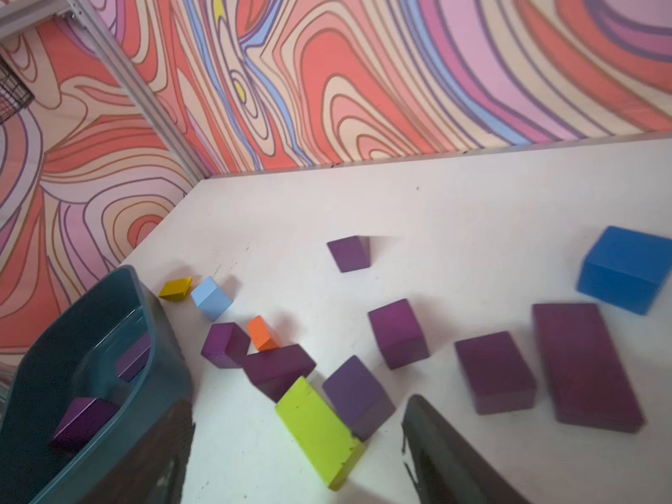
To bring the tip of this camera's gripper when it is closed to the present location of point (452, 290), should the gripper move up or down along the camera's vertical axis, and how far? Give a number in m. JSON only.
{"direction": "up", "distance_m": 0.023}

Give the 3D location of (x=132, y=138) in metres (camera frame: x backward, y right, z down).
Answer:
(-0.569, -0.452, -0.236)

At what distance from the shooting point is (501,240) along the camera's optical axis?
25.2cm

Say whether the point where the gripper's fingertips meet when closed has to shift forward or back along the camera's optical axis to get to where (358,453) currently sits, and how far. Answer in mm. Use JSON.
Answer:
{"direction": "forward", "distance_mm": 86}

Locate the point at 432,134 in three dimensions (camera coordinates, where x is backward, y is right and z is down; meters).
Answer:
(-0.380, 0.119, -0.140)

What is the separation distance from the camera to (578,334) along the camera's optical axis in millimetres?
176

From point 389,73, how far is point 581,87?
0.180 m

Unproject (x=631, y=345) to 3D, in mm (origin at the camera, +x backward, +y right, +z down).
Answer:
(-179, 159, 48)

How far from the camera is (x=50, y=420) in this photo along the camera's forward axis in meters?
0.263

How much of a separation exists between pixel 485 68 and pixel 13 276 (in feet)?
2.547

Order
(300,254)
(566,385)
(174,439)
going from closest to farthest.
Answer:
(174,439), (566,385), (300,254)

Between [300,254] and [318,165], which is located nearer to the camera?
[300,254]

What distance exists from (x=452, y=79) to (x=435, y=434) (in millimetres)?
348

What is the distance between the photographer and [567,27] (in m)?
0.268

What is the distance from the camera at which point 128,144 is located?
22.13 inches

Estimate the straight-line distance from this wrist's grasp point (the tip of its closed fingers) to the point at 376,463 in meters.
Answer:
0.116

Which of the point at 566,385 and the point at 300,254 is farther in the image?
the point at 300,254

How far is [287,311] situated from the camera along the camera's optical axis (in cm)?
28.5

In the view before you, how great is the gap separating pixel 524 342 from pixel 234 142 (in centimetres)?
57.2

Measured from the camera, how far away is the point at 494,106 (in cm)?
33.0

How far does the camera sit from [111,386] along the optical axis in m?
0.305

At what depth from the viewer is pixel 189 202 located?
0.593 meters

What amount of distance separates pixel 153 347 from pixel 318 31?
1.253 feet

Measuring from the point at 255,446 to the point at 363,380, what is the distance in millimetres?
104

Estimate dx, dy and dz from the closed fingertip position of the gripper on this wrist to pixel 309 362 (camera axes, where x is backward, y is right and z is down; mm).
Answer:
(-137, -10, 34)

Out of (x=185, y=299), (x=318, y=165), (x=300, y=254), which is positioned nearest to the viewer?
(x=300, y=254)

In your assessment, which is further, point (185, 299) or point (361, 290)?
point (185, 299)
